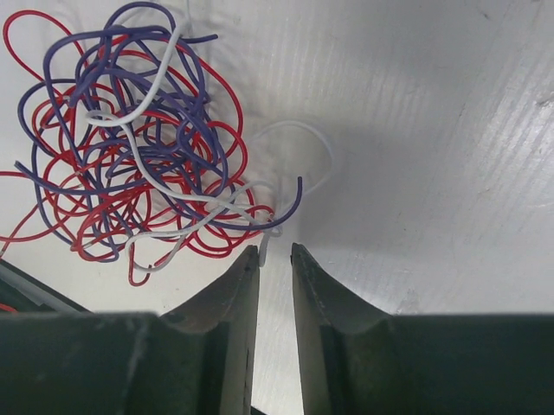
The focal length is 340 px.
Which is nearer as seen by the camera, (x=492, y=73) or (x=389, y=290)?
(x=492, y=73)

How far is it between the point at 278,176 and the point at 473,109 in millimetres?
77

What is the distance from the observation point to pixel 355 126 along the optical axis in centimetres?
12.8

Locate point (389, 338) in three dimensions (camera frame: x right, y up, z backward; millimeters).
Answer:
(11, -12, -32)

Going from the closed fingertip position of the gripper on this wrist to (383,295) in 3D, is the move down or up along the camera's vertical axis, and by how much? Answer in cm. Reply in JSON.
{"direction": "down", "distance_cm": 1.9}

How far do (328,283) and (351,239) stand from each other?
0.05 meters

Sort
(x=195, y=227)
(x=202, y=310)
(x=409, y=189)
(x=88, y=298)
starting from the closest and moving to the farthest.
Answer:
(x=202, y=310) < (x=409, y=189) < (x=195, y=227) < (x=88, y=298)

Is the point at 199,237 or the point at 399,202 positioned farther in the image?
the point at 199,237

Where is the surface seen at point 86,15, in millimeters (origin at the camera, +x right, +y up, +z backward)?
(-92, 95, -161)

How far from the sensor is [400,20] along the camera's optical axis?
0.11 meters

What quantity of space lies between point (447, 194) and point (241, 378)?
0.10 metres

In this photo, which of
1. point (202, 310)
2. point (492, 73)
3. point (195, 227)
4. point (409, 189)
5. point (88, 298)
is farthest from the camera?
point (88, 298)

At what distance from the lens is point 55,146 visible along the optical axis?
19.8 centimetres

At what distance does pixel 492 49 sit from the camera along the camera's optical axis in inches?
4.06

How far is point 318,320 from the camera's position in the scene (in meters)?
0.07

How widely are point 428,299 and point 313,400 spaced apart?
86 mm

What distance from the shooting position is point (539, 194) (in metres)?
0.11

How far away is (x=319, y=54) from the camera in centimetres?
12.4

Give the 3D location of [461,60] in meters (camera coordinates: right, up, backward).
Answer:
(0.059, 0.049, -0.107)

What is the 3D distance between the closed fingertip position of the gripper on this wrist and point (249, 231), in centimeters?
1.9

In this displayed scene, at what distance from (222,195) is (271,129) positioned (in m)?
0.04

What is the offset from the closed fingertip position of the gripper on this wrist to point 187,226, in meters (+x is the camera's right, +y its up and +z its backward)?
(-0.043, 0.011, -0.014)

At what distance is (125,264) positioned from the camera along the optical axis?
0.21 meters

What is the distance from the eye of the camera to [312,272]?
0.11 meters

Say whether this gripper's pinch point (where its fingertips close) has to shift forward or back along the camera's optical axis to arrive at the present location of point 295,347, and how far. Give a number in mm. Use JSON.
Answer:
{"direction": "forward", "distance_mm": 30}

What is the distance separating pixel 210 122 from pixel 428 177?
0.09m

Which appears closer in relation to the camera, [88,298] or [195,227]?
[195,227]
